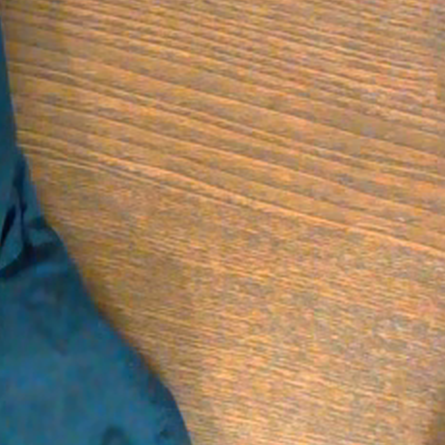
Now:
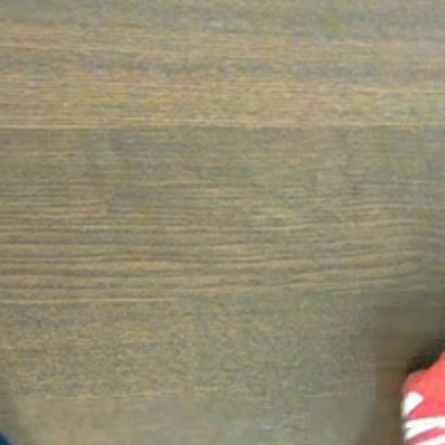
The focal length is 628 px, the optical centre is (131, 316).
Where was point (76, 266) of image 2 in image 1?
[359, 172]
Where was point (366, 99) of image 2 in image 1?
out of view
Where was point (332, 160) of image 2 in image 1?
out of view
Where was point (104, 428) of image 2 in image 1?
[324, 434]
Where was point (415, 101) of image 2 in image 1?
out of view
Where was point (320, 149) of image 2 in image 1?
out of view
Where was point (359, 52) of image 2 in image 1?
out of view
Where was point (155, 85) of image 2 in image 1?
out of view
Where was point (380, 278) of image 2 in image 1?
out of view
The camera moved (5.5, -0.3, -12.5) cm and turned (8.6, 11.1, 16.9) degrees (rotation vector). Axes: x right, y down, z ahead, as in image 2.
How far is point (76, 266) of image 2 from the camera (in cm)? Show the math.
Match in image 1: (359, 172)
Lens distortion: small
Corrected for the turn = (359, 172) rotated by (-8.6, -11.1, -16.9) degrees = (192, 233)
Disparity in x = 192 - 76 = 116 px
Pixels from centre = 192 - 131 = 61 px
Depth = (focal length × move right - pixels from centre × move ahead) / disparity = (628 × 5.5 - 61 × (-12.5)) / 116 = (3454 - (-762.5)) / 116 = 4216.5 / 116 = 36.3 cm
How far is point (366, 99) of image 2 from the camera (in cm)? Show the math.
Match in image 1: out of view, so can't triangulate
Depth ≈ 40.6 cm
